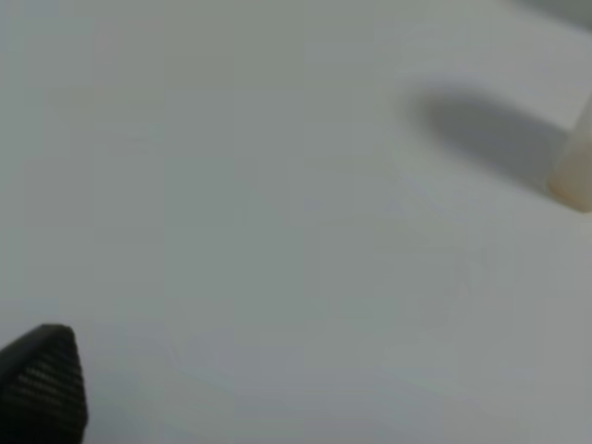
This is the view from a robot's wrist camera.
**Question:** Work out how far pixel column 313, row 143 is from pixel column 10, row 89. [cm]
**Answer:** 22.3 cm

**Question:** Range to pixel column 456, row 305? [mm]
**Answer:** 369 mm

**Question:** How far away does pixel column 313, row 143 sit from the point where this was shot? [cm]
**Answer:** 44.8 cm

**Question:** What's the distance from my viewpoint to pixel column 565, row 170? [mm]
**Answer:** 414 mm

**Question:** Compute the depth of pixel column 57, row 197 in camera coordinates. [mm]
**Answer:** 419 mm

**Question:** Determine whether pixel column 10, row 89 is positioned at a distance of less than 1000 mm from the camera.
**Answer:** yes

